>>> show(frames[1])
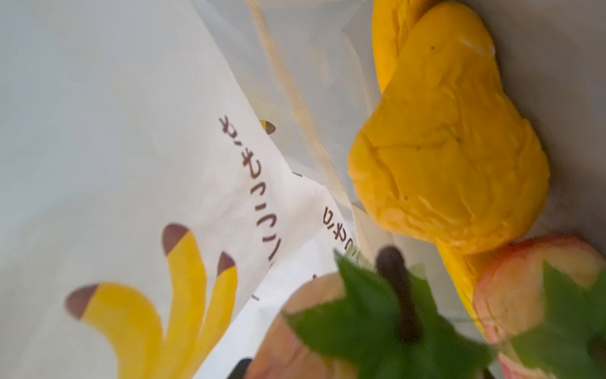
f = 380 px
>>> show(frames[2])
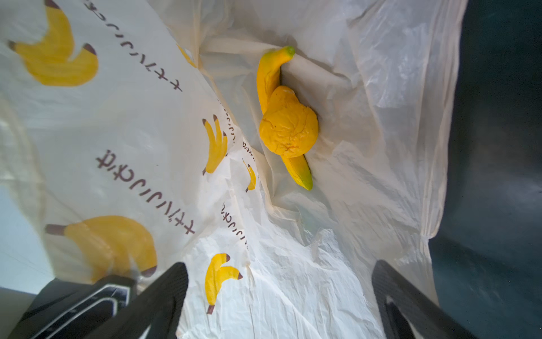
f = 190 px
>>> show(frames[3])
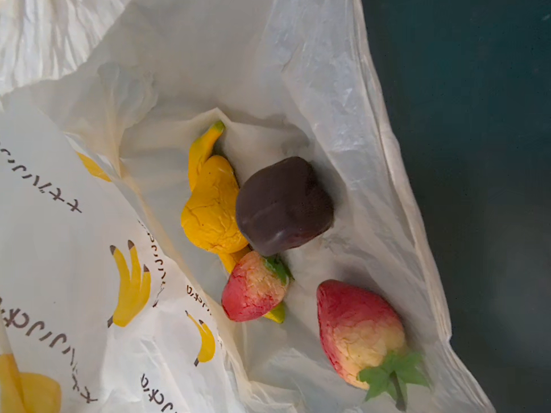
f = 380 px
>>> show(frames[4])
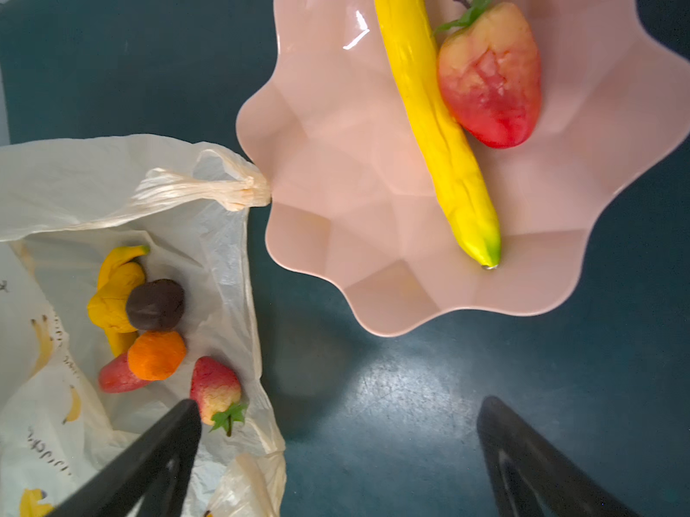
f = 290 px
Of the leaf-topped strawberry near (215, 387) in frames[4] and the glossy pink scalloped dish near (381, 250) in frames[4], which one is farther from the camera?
The leaf-topped strawberry is deeper.

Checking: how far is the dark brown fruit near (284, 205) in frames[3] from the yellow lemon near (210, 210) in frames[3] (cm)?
Just about 10.8 cm.

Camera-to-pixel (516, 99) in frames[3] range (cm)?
Roughly 15.4 cm from the viewpoint.

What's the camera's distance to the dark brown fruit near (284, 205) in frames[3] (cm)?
Looks like 23.8 cm.

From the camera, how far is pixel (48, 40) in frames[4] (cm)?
I'd say 43.7 cm.

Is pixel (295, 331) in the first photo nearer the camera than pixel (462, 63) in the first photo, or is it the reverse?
Going with pixel (295, 331) in the first photo.

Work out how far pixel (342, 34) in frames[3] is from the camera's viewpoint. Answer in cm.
About 19.4 cm.

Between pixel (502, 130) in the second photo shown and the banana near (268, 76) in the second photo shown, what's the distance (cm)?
It's about 20.2 cm.

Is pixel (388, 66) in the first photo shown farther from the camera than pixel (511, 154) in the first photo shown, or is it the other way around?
That would be pixel (388, 66) in the first photo shown.

